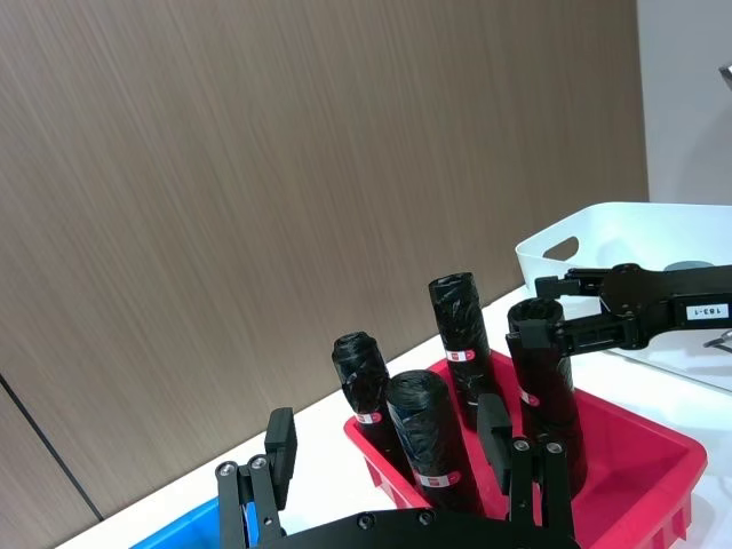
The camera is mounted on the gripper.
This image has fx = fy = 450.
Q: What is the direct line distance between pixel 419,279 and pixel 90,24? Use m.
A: 0.483 m.
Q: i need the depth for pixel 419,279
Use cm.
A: 65.9 cm.
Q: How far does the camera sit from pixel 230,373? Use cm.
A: 55.8 cm.
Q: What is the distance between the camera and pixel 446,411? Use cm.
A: 30.4 cm.
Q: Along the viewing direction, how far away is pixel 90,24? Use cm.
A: 43.2 cm.
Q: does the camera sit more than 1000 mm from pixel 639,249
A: No.
